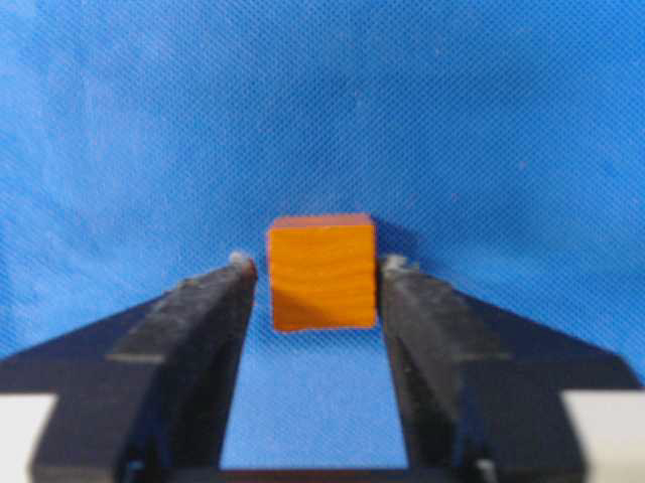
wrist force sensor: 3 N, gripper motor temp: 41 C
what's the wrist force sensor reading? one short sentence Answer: The wrist force sensor reads 3 N.
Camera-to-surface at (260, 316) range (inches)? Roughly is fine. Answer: 7 inches
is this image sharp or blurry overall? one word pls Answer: Blurry
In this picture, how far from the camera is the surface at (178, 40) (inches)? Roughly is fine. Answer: 7 inches
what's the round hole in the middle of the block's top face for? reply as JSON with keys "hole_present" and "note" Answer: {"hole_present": false, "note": "The block's top face has no hole in it; it's a plain face with visible grain."}
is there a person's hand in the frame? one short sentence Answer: No, there's no hand in view.
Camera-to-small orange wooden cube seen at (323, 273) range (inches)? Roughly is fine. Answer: 6 inches
